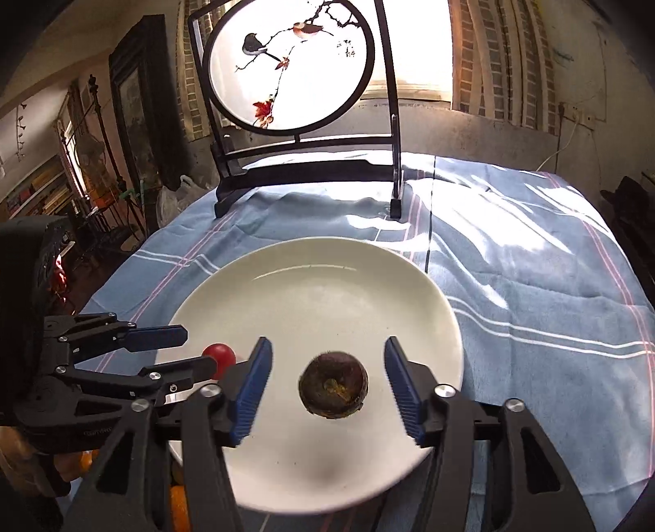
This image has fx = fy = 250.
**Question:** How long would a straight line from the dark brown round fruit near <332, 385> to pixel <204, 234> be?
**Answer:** 391 mm.

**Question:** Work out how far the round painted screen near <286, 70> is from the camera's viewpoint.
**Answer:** 306 mm.

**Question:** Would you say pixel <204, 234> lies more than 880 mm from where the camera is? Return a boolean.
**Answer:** False

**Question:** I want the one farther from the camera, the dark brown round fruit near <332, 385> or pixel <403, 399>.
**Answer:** The dark brown round fruit near <332, 385>.

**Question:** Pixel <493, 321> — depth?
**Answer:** 202 mm.

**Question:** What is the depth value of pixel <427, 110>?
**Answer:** 800 mm.

